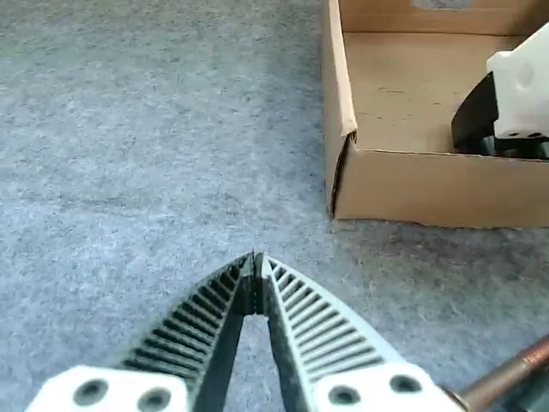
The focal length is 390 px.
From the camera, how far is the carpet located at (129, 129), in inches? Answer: Around 10.0 in.
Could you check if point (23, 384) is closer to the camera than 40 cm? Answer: yes
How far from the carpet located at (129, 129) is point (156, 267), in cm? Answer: The distance is about 10.6 cm.
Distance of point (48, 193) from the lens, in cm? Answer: Somewhere near 22.4 cm.
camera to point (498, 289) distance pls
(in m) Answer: About 0.187 m from the camera.
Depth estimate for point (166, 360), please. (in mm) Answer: The depth is 85 mm.
